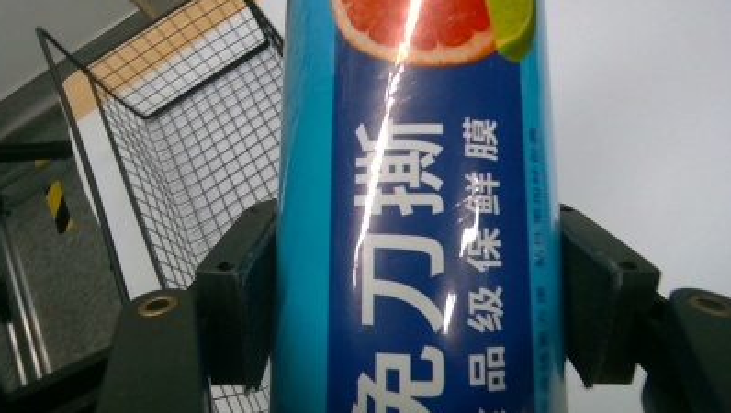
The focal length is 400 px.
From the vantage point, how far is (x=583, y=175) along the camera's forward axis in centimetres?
28.4

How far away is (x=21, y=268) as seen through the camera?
1.213m

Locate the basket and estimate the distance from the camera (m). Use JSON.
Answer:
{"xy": [186, 138], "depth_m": 0.368}

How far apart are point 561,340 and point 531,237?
0.021m

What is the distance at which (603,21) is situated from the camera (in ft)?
1.065

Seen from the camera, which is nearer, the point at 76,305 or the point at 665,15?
the point at 665,15

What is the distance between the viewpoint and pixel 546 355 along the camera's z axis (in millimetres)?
69

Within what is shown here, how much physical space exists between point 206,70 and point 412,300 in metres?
0.393

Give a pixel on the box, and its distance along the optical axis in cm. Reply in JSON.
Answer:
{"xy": [417, 210], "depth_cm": 6.6}

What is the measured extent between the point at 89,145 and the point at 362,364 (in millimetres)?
434

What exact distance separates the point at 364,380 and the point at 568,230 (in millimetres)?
52

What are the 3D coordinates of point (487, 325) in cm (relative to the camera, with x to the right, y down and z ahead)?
(2.0, 1.9, 6.5)

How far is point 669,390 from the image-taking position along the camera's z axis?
6.2cm

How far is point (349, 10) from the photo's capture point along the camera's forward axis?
0.238 feet

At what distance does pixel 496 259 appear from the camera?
67 mm

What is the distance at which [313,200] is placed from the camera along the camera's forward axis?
0.071m

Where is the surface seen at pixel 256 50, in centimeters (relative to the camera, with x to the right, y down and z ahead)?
(-10.7, -15.3, 38.7)

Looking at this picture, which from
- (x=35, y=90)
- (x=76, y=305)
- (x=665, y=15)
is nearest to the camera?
(x=665, y=15)

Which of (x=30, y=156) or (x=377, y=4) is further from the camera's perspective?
(x=30, y=156)
